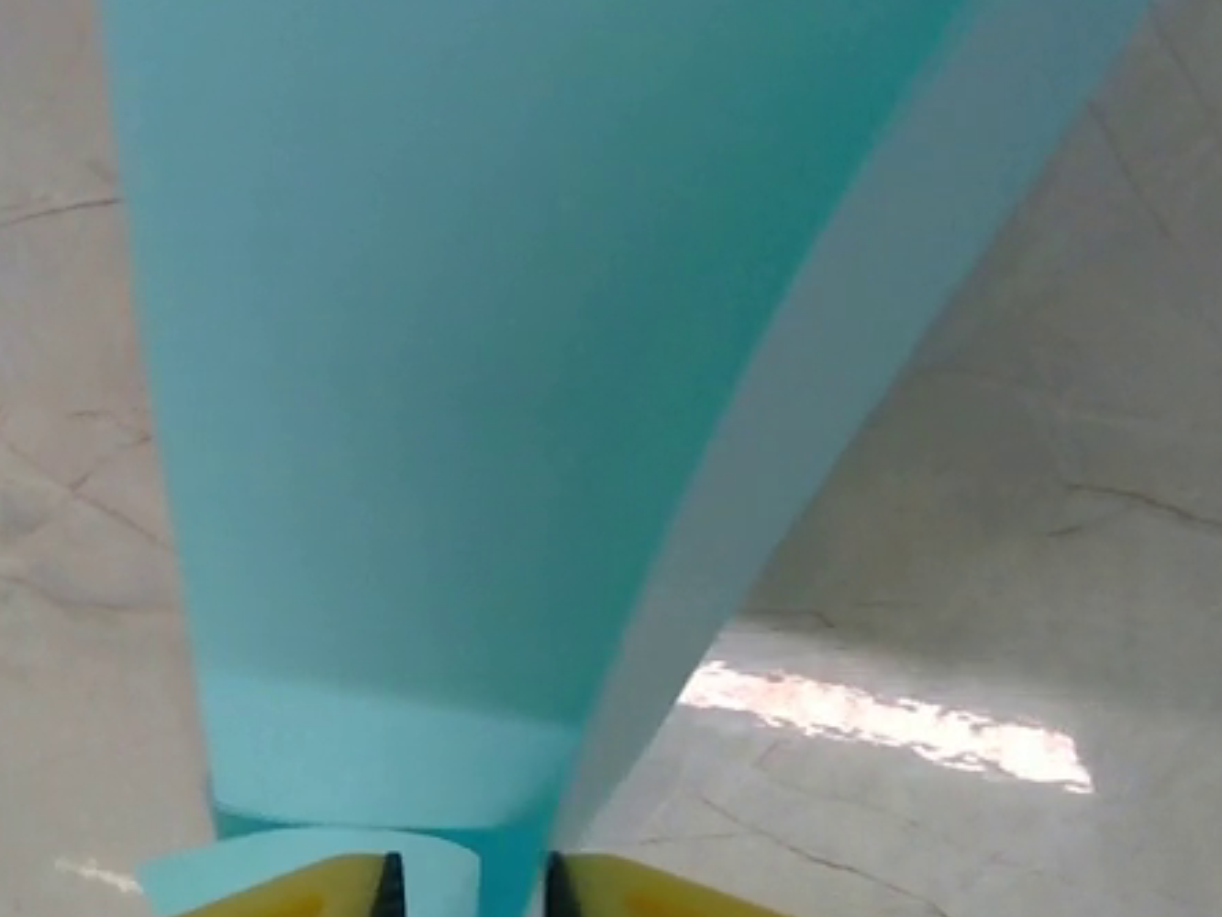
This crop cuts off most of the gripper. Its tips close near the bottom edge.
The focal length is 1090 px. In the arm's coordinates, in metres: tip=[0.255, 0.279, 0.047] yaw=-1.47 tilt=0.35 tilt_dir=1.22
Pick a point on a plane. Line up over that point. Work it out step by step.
Plane: pixel (416, 249)
Spot straight below the gripper: (570, 712)
Error right in the picture ~ -0.017 m
Error up in the picture ~ 0.052 m
Picture right, in the arm's axes = (cos(yaw), sin(yaw)) = (cos(-1.47), sin(-1.47)) = (0.101, -0.995)
Picture up, in the arm's axes = (-sin(yaw), cos(yaw)) = (0.995, 0.101)
Move = error right * picture right + error up * picture up = -0.017 * (0.101, -0.995) + 0.052 * (0.995, 0.101) = (0.050, 0.022) m
Target = tip + move = (0.255, 0.279) + (0.050, 0.022) = (0.305, 0.301) m
Length of the move = sqrt(0.050**2 + 0.022**2) = 0.055 m
Lined up before the move (within 0.02 m)? 0.055 >= 0.02, so no
